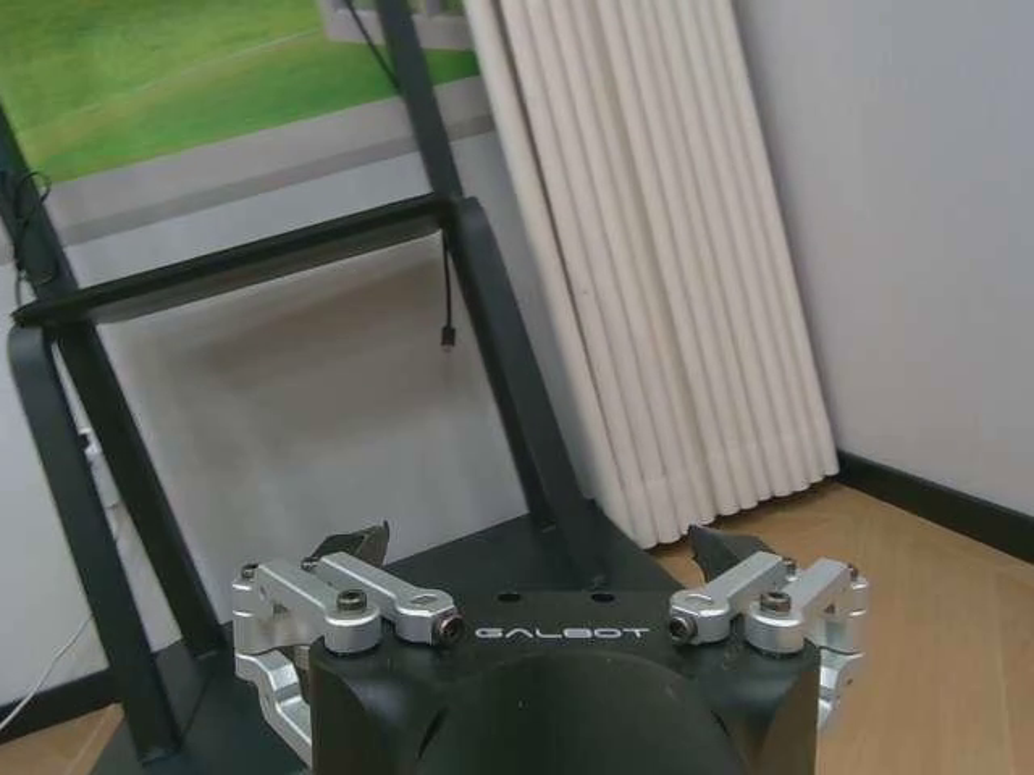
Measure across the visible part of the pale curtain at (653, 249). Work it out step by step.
Physical span ≈ 37.1 cm
Opposite edges: (541, 279), (781, 217)
Span in the image = √((781 − 541)² + (279 − 217)²) = 248 px
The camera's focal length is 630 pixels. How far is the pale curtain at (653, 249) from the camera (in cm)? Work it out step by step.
Depth = focal length × physical span / span in the image = 630 × 37.1 / 248 = 94.2 cm
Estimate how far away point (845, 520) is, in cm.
91.7
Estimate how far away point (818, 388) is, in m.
0.976
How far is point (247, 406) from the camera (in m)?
0.980
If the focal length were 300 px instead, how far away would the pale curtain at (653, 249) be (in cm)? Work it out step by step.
Depth = focal length × physical span / span in the image = 300 × 37.1 / 248 = 44.9 cm
